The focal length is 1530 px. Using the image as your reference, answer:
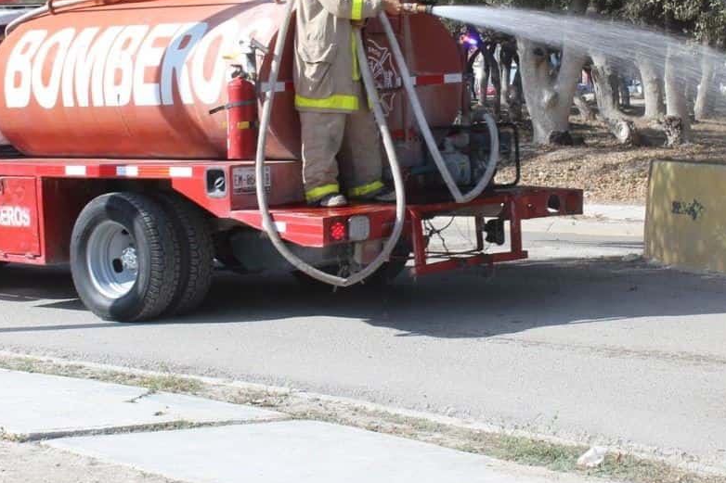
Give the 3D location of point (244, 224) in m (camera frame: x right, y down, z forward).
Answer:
(-0.79, -0.11, 10.33)

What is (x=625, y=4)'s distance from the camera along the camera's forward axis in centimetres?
4063

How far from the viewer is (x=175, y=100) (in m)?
10.1

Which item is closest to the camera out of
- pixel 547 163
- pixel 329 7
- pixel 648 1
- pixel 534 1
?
pixel 329 7

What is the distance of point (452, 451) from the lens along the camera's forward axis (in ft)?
21.8

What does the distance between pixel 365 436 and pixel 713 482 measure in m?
1.59

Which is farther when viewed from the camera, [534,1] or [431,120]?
[534,1]

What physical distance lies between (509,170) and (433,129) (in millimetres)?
11254

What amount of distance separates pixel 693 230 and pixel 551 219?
19.9 feet

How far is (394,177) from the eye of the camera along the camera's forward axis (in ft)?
31.8

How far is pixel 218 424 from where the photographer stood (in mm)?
7164

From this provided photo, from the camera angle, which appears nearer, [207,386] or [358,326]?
[207,386]

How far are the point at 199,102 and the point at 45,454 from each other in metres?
3.88

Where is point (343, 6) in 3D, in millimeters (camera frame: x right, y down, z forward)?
(-117, -1455, 9395)

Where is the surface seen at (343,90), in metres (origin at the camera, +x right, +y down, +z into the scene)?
(-0.13, -0.96, 9.63)

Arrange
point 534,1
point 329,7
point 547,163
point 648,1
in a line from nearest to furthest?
point 329,7 < point 534,1 < point 547,163 < point 648,1

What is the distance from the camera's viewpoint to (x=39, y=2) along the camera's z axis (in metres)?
12.1

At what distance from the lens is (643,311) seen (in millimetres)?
10516

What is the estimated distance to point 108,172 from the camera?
1045cm

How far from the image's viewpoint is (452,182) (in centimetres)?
1023

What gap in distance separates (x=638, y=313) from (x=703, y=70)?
1829cm

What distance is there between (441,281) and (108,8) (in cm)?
346

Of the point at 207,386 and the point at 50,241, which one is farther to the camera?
the point at 50,241
